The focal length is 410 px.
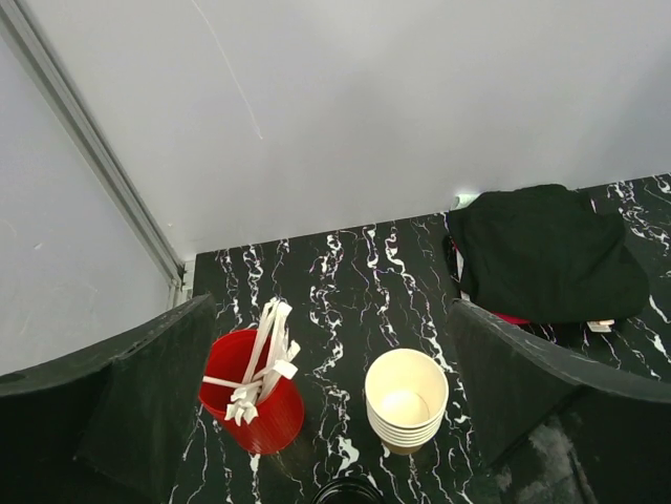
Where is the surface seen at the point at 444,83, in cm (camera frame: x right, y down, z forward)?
(16.1, -25.9, 61.1)

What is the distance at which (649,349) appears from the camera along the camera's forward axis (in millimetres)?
597

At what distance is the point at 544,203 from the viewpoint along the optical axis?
0.728 meters

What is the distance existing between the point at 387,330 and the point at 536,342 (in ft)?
1.864

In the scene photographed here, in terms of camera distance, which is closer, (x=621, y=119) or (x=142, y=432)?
(x=142, y=432)

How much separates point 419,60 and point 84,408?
61.4 centimetres

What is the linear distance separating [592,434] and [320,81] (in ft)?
1.928

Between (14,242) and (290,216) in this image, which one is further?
(290,216)

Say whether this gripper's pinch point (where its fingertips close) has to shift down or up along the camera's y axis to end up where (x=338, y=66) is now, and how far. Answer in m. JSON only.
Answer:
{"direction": "up", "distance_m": 0.283}

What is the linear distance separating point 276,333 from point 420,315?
0.964ft

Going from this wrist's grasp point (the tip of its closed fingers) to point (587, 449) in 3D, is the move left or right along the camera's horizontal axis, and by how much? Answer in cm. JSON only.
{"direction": "right", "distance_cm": 4.4}

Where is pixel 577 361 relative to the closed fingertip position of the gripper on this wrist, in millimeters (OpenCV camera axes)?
(55, 4, -60)

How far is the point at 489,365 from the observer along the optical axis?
111 millimetres

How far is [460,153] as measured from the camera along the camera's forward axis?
2.348 ft

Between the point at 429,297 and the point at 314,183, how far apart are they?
0.280 m

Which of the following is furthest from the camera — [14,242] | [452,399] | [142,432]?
[452,399]

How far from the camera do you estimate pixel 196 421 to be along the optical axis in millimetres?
591

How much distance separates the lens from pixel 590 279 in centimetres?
61.7

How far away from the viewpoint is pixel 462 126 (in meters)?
0.674

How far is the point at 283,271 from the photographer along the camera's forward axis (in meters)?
0.759

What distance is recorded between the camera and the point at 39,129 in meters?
0.485

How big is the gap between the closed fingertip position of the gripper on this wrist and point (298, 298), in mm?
572

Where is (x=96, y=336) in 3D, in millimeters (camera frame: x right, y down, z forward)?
(-325, 109, 549)

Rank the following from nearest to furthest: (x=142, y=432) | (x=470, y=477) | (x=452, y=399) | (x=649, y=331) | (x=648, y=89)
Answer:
(x=142, y=432)
(x=470, y=477)
(x=452, y=399)
(x=649, y=331)
(x=648, y=89)

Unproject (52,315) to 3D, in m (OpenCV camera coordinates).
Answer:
(-0.327, 0.069, 0.466)

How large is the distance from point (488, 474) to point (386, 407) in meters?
0.353

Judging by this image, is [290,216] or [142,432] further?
[290,216]
